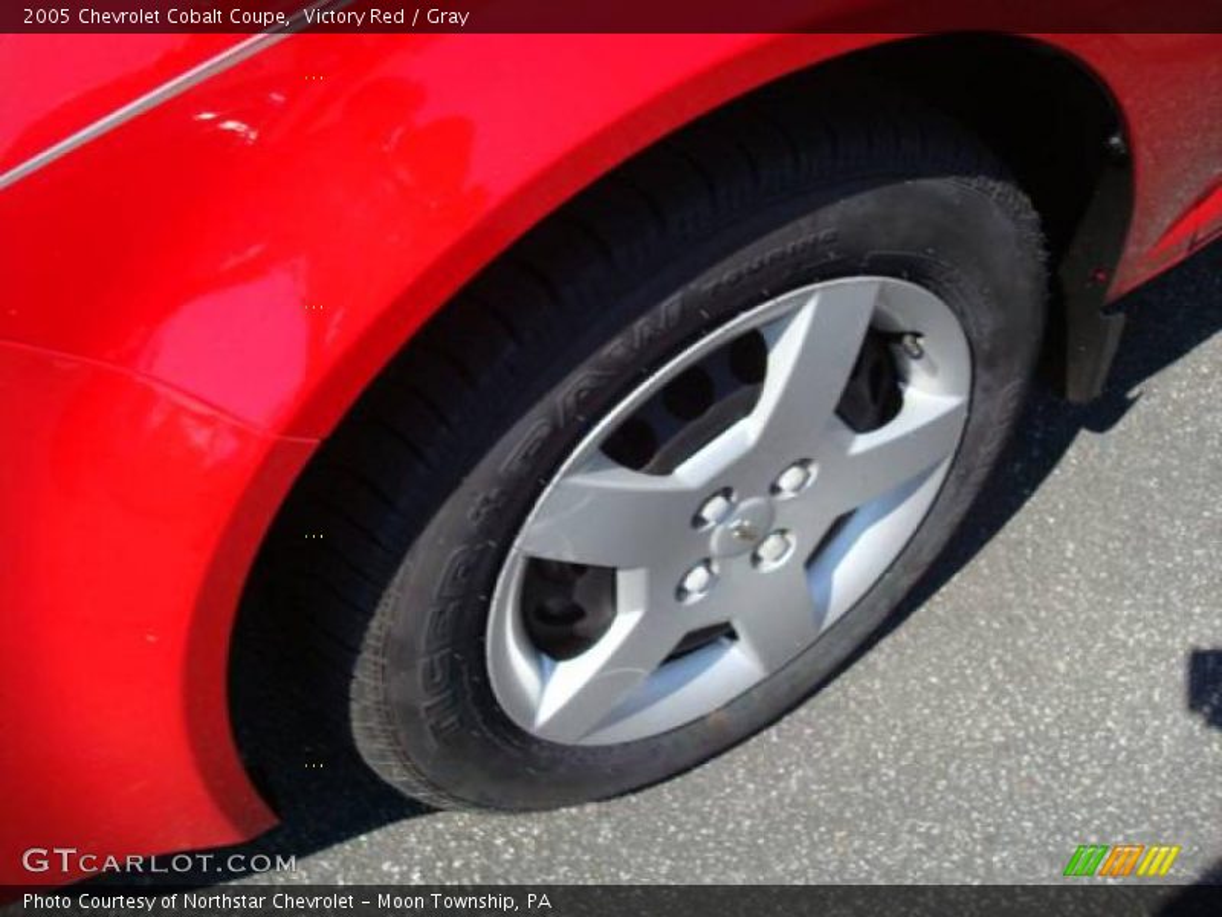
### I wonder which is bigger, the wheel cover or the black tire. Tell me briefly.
The black tire, I'd say.

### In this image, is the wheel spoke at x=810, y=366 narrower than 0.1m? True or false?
true

